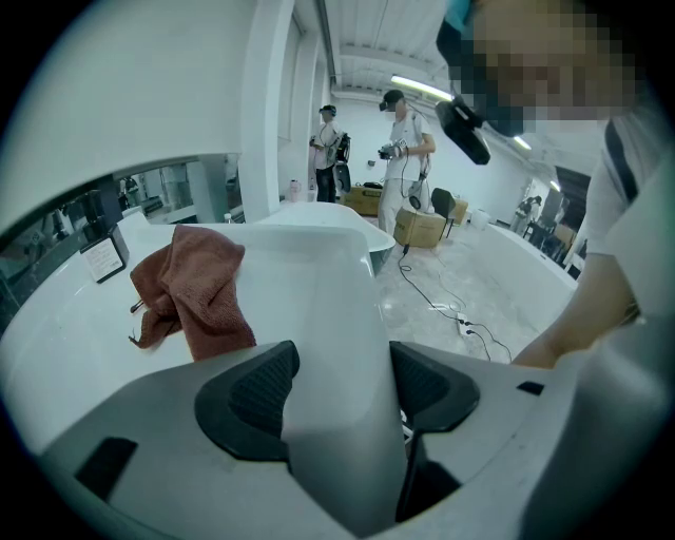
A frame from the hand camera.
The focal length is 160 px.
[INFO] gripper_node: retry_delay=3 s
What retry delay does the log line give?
3 s
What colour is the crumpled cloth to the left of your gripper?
The cloth is reddish brown.
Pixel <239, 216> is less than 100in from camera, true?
Yes
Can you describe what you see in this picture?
My gripper is over a smooth surface with a crumpled cloth on it, in a bright room where several people are standing, some wearing head-mounted gear.
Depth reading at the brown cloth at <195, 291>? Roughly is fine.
3in
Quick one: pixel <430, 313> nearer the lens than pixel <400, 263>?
Yes
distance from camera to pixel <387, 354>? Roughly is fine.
3in
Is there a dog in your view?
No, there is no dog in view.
